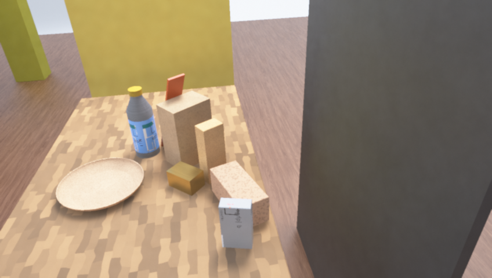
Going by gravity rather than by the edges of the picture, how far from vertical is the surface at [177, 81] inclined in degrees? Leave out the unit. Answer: 22
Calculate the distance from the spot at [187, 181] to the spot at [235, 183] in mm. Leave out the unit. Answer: 110
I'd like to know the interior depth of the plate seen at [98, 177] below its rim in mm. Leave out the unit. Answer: 18
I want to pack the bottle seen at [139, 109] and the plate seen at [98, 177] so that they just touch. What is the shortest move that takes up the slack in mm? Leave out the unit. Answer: 36
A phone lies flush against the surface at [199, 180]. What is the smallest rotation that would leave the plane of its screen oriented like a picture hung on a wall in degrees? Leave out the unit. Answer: 0
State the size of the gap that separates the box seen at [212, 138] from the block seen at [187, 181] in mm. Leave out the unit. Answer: 7
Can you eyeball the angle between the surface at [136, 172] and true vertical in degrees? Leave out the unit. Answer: 61
